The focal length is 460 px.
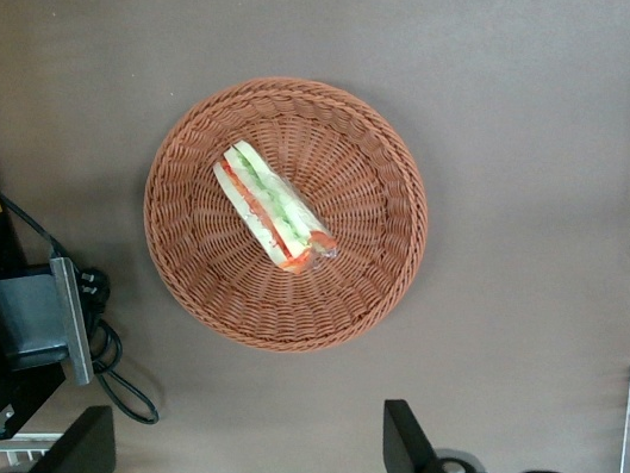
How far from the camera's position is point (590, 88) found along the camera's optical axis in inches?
18.72

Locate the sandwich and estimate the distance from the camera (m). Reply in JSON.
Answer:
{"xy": [274, 207], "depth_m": 0.431}

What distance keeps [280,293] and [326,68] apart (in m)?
0.256

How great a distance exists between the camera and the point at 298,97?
17.23 inches

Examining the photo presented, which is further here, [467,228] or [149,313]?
[149,313]

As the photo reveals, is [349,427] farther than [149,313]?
Yes

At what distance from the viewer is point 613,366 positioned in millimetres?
570

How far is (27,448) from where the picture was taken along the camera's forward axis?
2.064ft

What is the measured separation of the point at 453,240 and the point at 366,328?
14.2 centimetres

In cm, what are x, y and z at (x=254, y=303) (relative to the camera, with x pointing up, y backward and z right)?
(-8.0, -55.0, -7.2)

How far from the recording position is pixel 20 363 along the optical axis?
1.697 ft

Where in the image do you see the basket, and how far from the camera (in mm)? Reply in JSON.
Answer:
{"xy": [391, 267], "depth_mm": 508}

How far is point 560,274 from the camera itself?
0.537m

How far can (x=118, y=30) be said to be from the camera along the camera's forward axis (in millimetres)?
479

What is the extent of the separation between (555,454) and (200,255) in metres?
0.540

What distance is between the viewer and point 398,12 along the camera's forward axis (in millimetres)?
463

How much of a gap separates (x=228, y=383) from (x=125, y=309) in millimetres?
162

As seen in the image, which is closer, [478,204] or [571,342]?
[478,204]

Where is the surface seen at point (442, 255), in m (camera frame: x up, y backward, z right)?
(-0.022, -0.536, 0.148)
